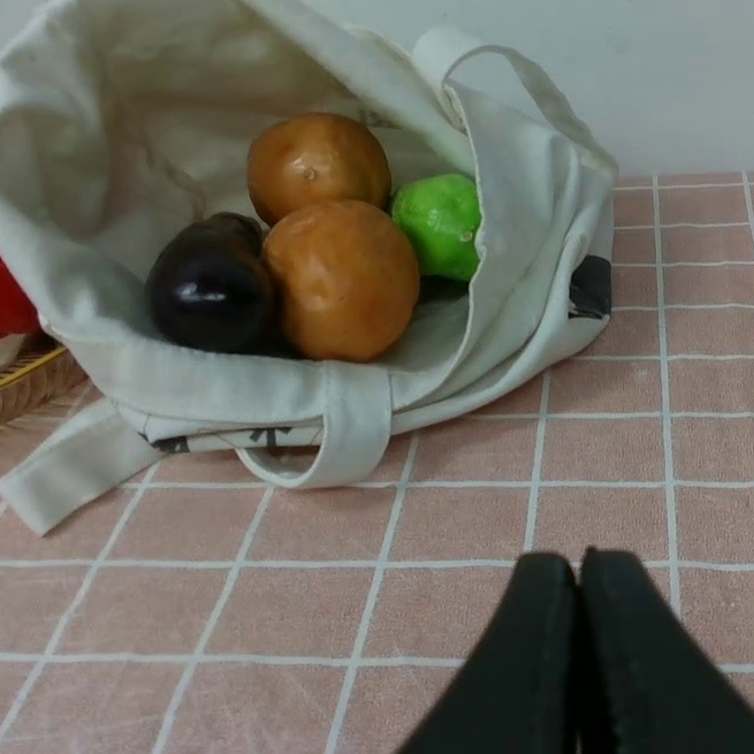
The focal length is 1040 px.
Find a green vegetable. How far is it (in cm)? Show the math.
Pixel: (442, 226)
Endpoints: (436, 175), (436, 278)
Size in the image = 278 − 175 = 103 px
True size ≈ 4.2 cm
Depth = focal length × true size ÷ size in the image = 1040 × 4.2 ÷ 103 = 42.4 cm
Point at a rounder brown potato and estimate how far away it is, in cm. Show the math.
Pixel: (318, 166)
Endpoints: (246, 176), (385, 154)
Size in the image = √((385 − 246)² + (176 − 154)²) = 141 px
True size ≈ 5.8 cm
Depth = focal length × true size ÷ size in the image = 1040 × 5.8 ÷ 141 = 42.8 cm
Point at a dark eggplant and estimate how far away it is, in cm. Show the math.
Pixel: (210, 287)
Endpoints: (144, 292), (274, 282)
Size in the image = √((274 − 144)² + (292 − 282)²) = 130 px
True size ≈ 4.3 cm
Depth = focal length × true size ÷ size in the image = 1040 × 4.3 ÷ 130 = 34.4 cm
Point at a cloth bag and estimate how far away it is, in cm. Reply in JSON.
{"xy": [120, 143], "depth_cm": 41.4}
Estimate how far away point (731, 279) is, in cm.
46.1
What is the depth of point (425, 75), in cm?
41.1
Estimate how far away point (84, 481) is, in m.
0.361
